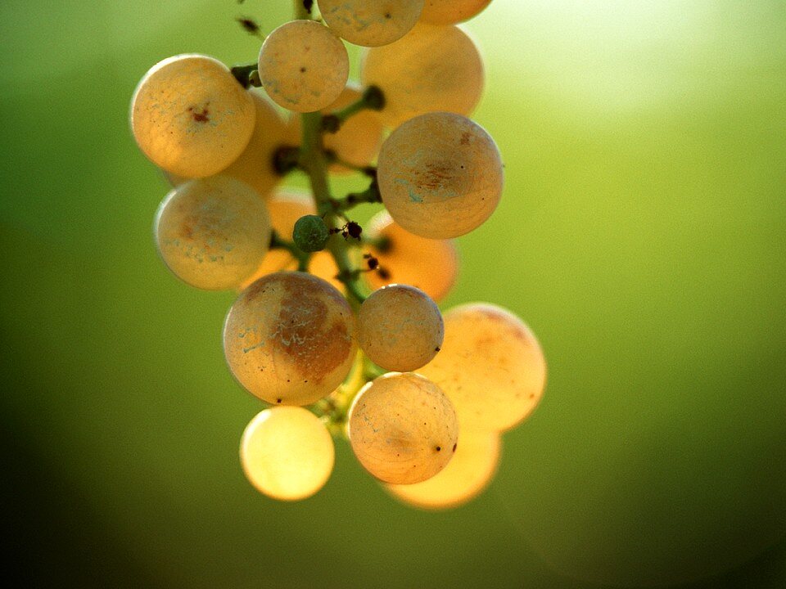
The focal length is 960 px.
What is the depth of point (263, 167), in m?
0.14
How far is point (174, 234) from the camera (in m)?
0.12
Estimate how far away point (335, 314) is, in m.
0.12
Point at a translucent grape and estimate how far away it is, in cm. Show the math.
Location: (289, 338)
Endpoints: (282, 404), (297, 272)
Size in pixels = sqrt((297 - 282)^2 + (404 - 272)^2) = 133 px
Actual size: about 1.6 cm
Depth = focal length * actual size / size in pixels = 960 * 1.6 / 133 = 11.5 cm
